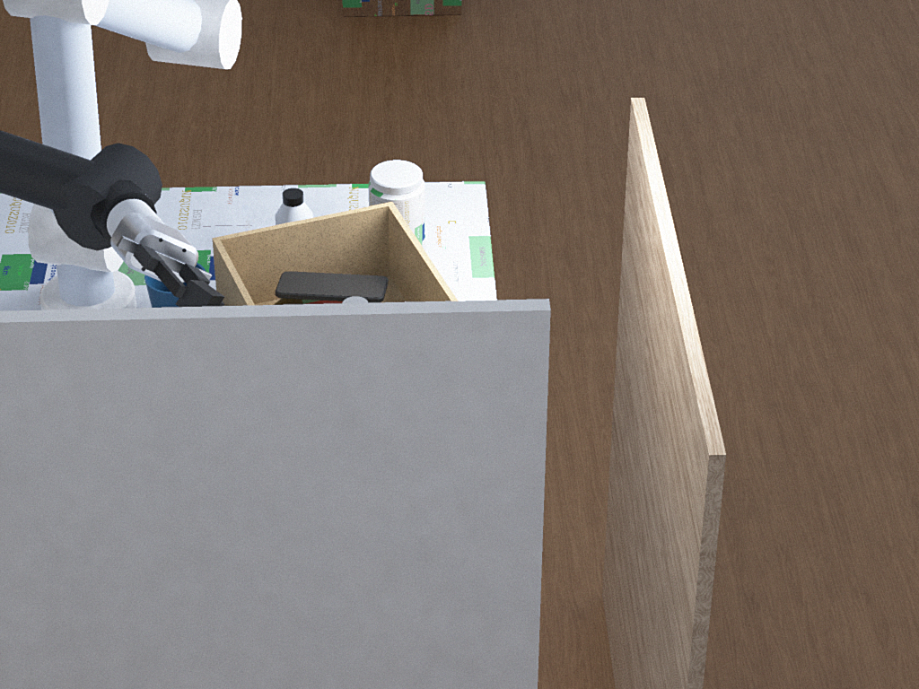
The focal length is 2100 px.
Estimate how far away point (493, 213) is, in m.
4.755
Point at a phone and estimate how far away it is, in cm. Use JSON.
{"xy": [331, 286], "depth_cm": 284.9}
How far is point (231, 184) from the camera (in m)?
4.851
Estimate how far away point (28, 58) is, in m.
5.337
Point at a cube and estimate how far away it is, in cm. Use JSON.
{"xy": [199, 295], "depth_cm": 230.9}
